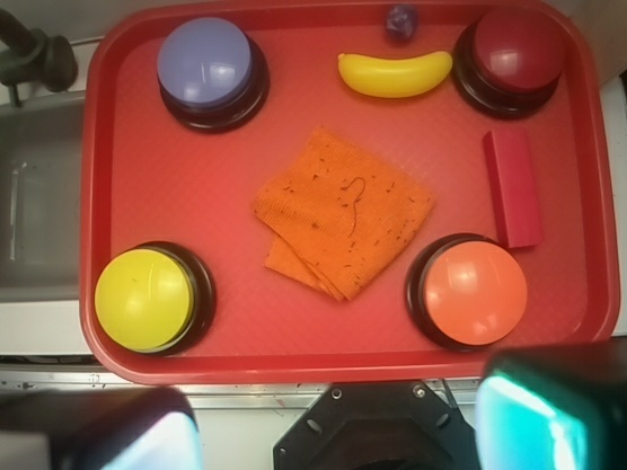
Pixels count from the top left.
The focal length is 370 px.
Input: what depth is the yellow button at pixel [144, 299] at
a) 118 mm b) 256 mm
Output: b
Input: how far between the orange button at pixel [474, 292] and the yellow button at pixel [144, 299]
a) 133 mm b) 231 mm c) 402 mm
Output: b
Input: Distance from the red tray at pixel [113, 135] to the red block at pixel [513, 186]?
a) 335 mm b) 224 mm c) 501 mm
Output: a
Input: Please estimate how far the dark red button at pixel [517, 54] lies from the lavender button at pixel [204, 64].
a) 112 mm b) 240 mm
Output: b
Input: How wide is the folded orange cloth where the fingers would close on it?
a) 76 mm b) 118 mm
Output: b
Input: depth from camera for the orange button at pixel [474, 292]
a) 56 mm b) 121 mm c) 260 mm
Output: c
